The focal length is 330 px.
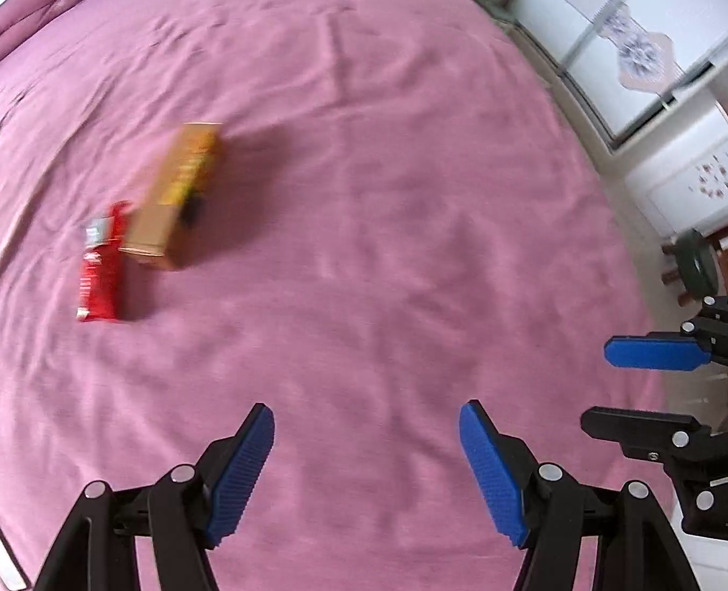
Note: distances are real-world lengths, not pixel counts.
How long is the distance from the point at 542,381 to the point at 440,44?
0.448 m

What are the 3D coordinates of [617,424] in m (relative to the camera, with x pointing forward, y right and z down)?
(0.095, 0.101, 0.049)

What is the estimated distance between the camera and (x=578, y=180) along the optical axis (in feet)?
1.098

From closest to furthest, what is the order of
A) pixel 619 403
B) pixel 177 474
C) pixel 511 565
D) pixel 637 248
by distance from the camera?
1. pixel 177 474
2. pixel 511 565
3. pixel 619 403
4. pixel 637 248

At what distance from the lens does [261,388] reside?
0.208 metres

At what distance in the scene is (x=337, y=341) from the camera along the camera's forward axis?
22.6cm

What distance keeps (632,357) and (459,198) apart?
0.203 meters

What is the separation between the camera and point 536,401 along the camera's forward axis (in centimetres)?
23.5

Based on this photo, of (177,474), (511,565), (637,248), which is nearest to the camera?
(177,474)

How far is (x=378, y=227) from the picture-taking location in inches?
10.13

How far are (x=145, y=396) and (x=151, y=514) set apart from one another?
0.181 m

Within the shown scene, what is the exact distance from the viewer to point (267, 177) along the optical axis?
0.841 ft

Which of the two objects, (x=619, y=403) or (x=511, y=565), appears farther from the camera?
(x=619, y=403)

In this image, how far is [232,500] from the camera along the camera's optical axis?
0.069 m

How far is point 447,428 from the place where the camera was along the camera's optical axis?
0.218 metres

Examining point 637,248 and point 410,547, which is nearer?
point 410,547

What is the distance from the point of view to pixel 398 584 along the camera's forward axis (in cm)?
17.5

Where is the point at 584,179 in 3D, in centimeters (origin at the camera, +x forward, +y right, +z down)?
(33.9, 28.1, -15.7)

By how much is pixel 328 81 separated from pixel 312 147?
0.341 ft

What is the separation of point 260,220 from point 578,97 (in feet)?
5.467

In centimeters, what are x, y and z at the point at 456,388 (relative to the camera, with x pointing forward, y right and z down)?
(22.9, 6.8, 6.8)

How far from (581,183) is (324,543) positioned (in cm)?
46.1

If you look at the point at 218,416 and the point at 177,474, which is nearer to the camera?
the point at 177,474
